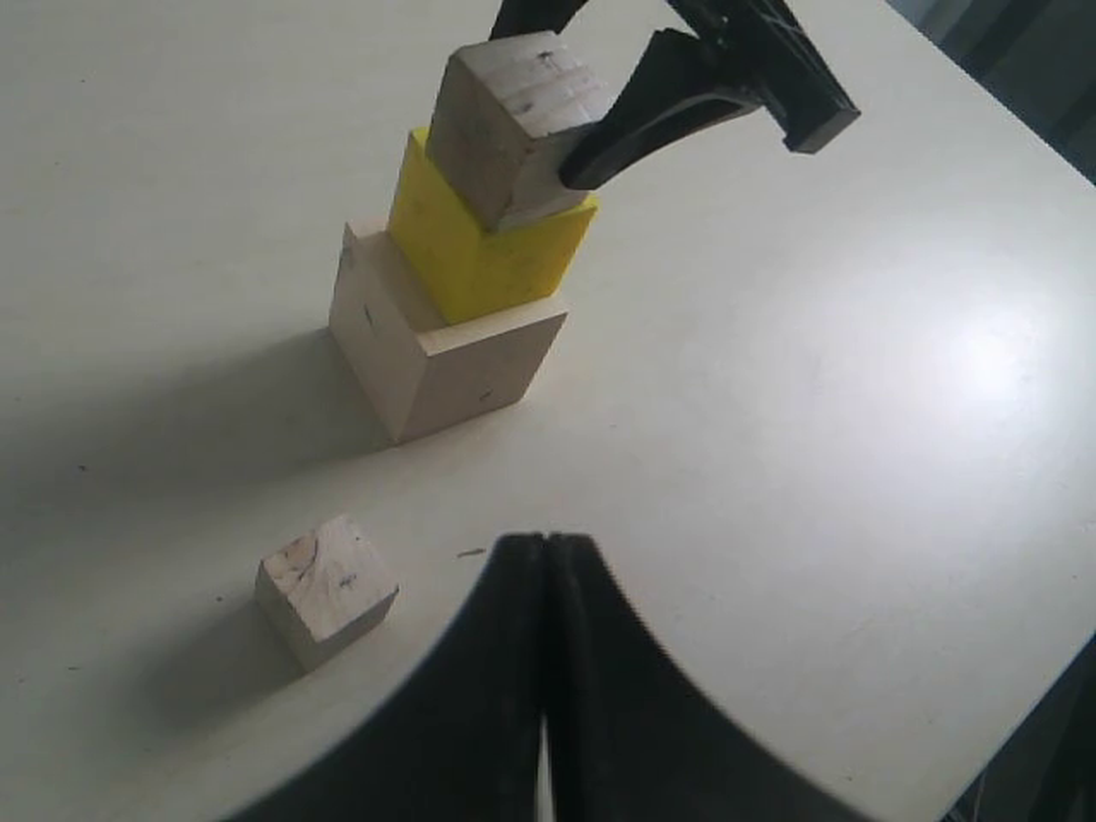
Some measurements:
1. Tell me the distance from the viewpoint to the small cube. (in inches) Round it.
13
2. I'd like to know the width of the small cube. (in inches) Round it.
2
